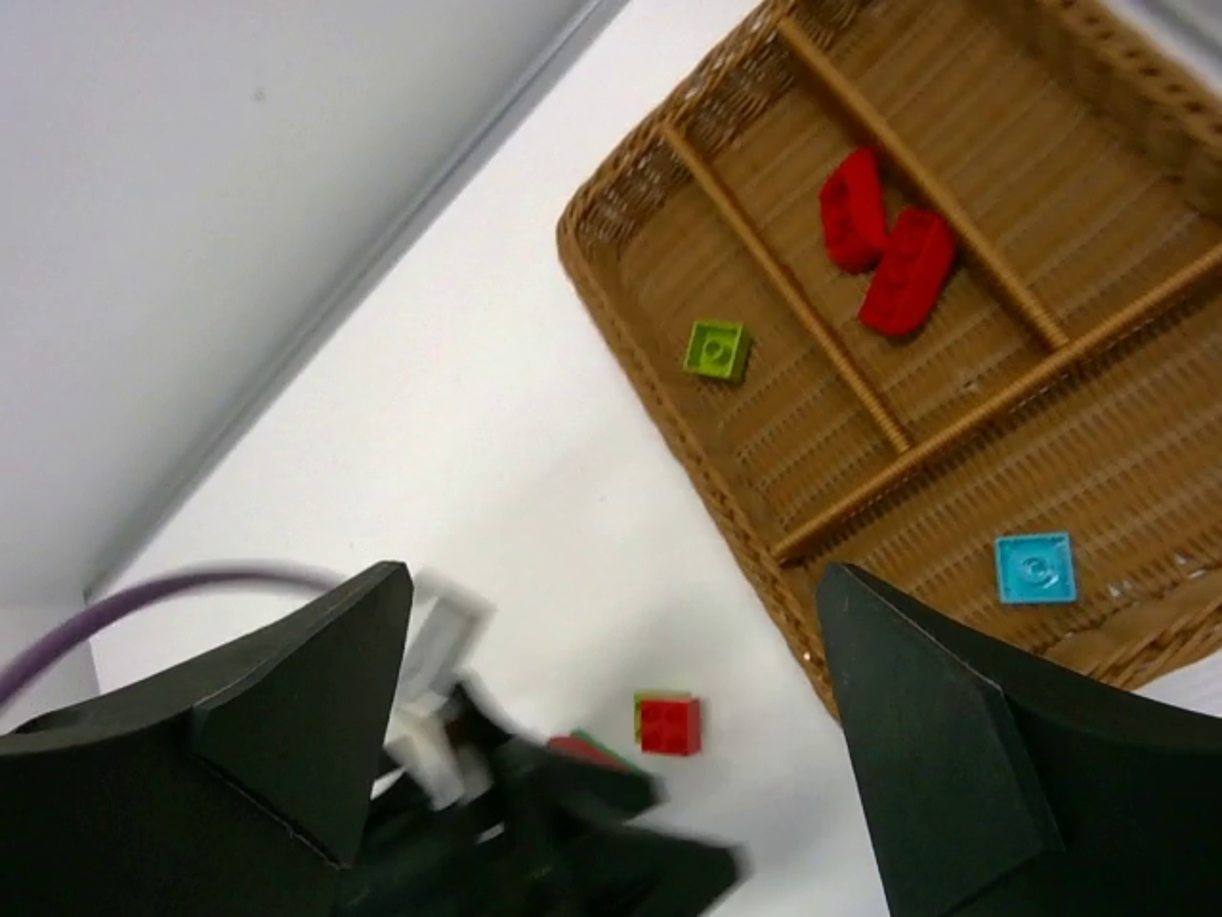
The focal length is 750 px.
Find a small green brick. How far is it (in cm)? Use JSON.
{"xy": [718, 344], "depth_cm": 46.8}
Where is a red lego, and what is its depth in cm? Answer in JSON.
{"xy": [919, 256], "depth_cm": 39.4}
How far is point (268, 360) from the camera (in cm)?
79.3
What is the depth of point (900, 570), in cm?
41.3
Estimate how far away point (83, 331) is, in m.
0.67
